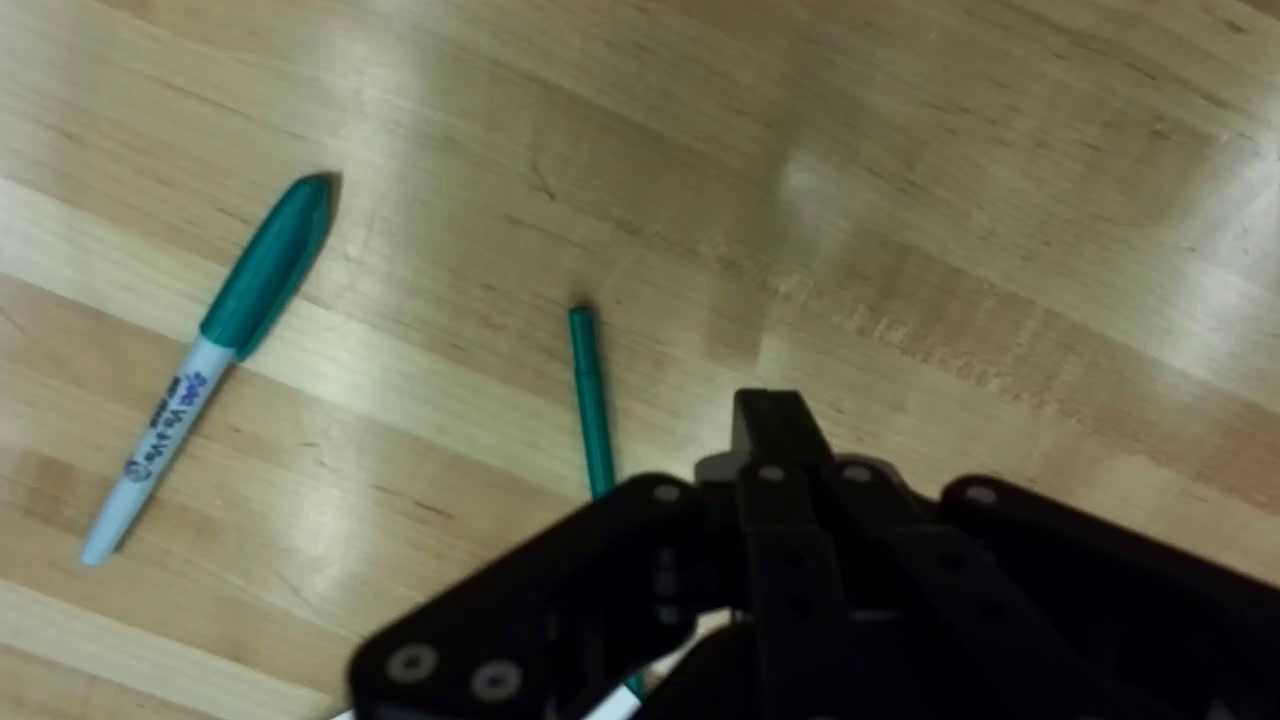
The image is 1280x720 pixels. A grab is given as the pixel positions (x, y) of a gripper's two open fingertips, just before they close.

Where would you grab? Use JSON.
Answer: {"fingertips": [[148, 353], [250, 416]]}

